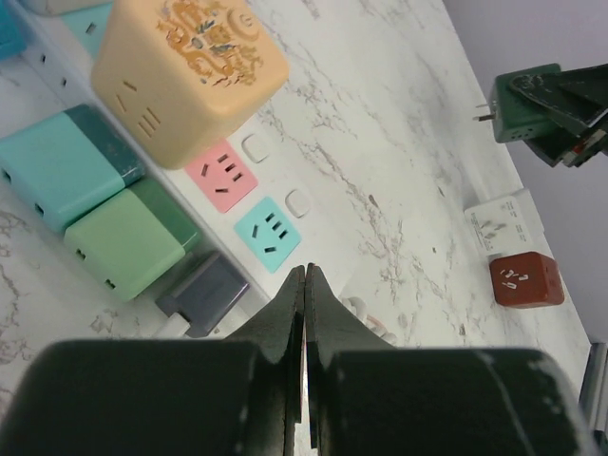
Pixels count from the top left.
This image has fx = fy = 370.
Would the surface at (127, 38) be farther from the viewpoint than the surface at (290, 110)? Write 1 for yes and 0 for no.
0
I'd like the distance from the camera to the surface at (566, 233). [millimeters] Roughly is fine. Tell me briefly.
It's roughly 650 millimeters from the lens.
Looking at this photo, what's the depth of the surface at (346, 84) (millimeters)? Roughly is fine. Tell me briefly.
That's 358 millimeters.
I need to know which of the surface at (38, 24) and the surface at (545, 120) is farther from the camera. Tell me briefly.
The surface at (545, 120) is the farther one.
